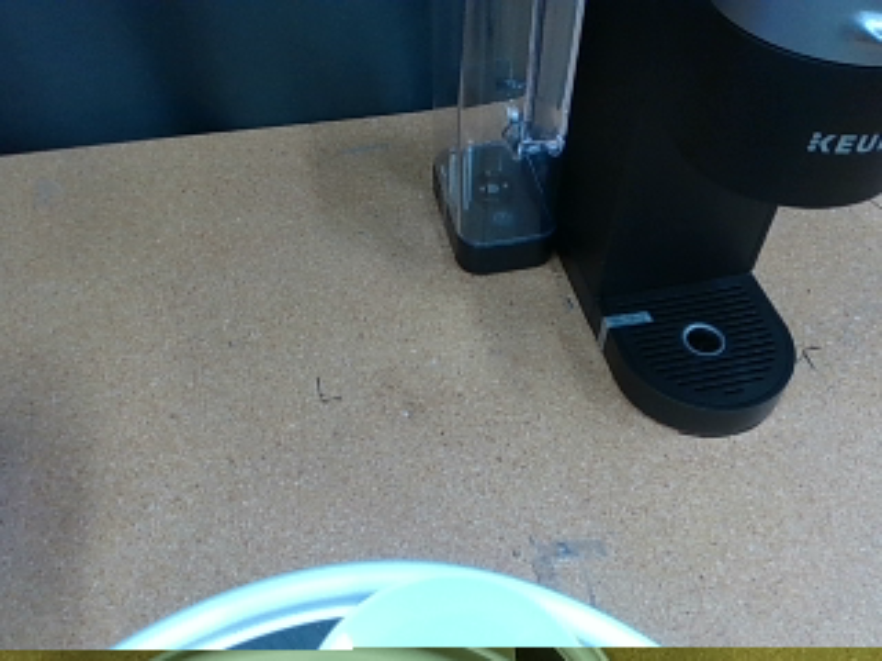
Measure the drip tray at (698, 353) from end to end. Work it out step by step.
Actual size ≈ 12.0 cm
Edge pixels: (616, 375), (793, 344)
Apparent size = √((793 − 616)² + (375 − 344)²) = 180 px
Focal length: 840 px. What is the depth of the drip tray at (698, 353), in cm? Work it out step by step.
Distance = focal length × actual size ÷ apparent size = 840 × 12.0 ÷ 180 = 56.0 cm
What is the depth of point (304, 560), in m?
0.491
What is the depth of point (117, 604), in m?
0.473
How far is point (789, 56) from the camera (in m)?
0.355
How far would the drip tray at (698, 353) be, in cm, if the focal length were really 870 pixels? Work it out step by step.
Distance = focal length × actual size ÷ apparent size = 870 × 12.0 ÷ 180 = 58.0 cm
